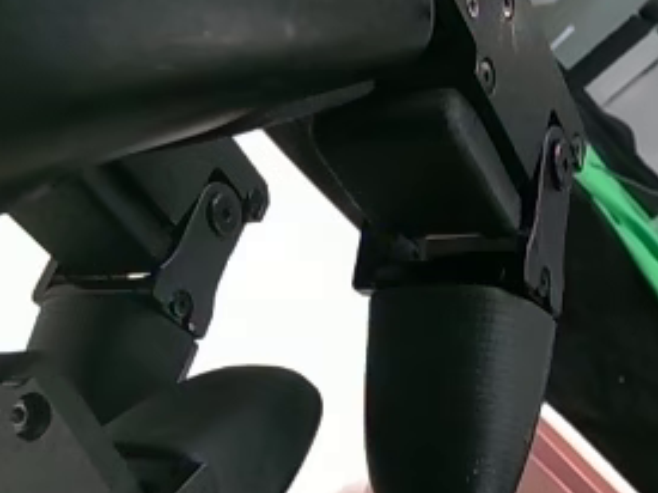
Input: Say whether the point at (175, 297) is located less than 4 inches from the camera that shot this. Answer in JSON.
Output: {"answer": false}
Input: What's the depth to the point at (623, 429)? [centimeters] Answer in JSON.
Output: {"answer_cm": 101.6}
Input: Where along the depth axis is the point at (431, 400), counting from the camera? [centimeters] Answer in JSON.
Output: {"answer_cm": 12.9}
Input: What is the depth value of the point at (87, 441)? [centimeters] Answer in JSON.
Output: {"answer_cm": 9.8}
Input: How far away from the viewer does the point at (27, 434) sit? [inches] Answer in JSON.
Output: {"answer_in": 3.7}
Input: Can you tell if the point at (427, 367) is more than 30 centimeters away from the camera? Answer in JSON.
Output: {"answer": false}
